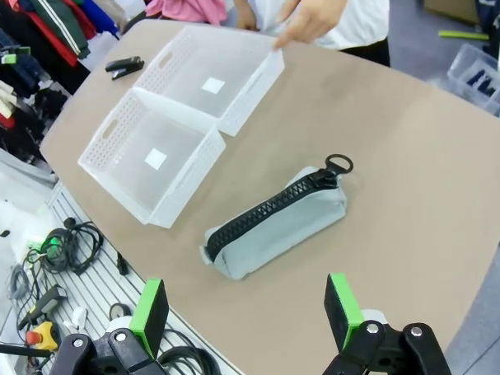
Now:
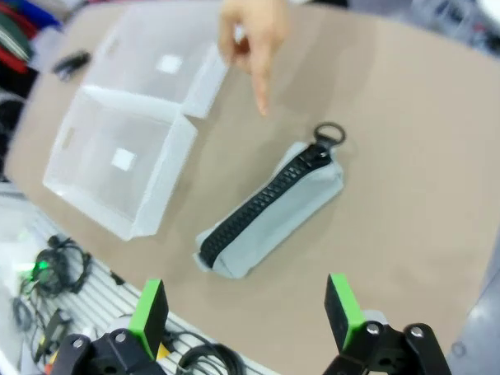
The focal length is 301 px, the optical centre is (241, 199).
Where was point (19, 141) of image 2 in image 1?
[60, 124]
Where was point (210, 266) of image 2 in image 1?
[212, 260]
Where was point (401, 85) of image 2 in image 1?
[411, 134]
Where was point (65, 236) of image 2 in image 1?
[82, 220]
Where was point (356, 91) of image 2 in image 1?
[370, 134]
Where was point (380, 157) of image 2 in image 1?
[381, 194]
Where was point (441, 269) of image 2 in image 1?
[422, 303]
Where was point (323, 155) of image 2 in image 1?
[330, 179]
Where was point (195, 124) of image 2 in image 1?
[225, 139]
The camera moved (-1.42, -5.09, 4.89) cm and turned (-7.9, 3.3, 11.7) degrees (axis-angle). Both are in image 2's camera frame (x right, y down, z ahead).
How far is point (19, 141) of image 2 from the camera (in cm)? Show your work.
In image 1: (60, 124)
Lens distortion: too large to triangulate
Depth ≈ 73.6 cm
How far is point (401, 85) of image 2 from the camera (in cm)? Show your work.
In image 1: (411, 134)
Lens distortion: too large to triangulate
Depth ≈ 38.8 cm
